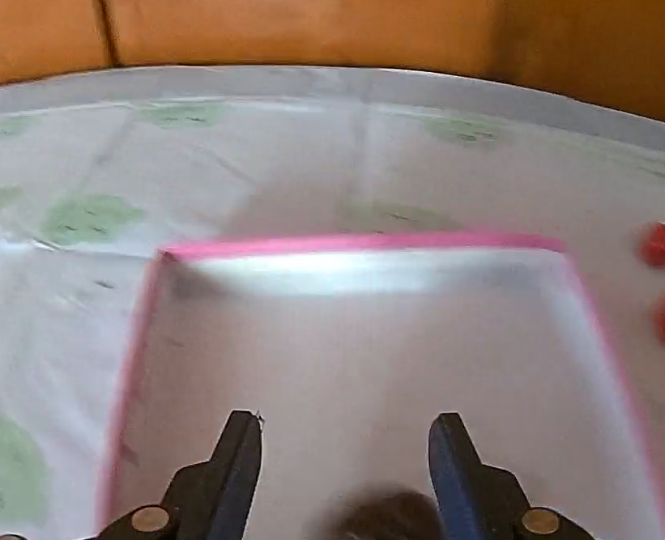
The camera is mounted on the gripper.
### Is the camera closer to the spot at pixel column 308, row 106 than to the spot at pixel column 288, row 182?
No.

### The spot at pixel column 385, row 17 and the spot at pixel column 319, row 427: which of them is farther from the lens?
The spot at pixel column 385, row 17.

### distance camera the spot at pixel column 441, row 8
38.2 centimetres.

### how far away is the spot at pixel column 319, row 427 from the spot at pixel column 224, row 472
10.3 centimetres.

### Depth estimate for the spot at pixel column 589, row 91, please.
41.2 centimetres.

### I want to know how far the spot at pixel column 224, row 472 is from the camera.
8.4 centimetres.

